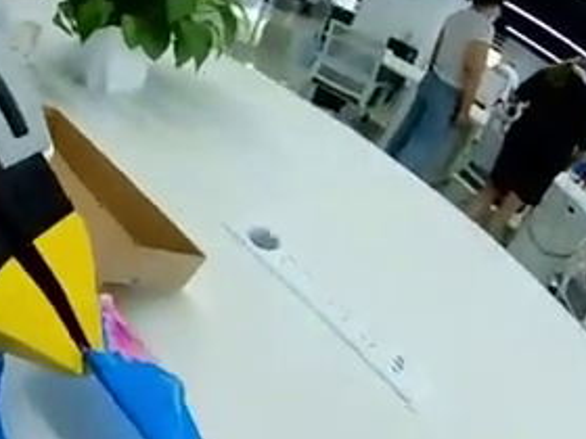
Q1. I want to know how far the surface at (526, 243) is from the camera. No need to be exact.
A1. Approximately 106 inches

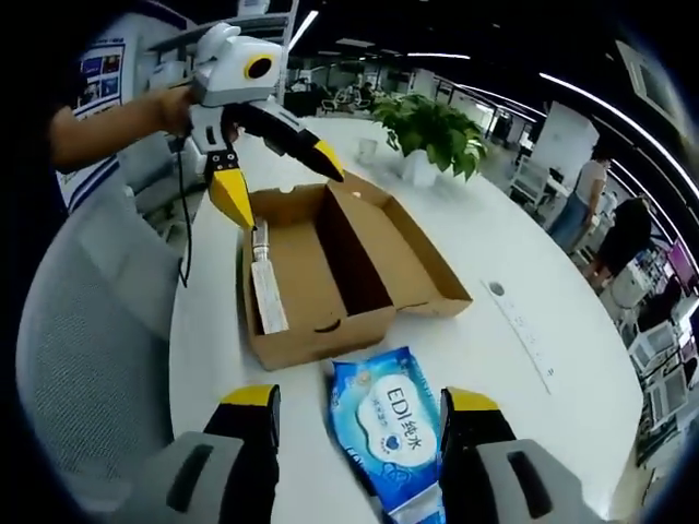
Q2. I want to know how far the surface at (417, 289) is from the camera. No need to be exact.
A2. Approximately 13 inches

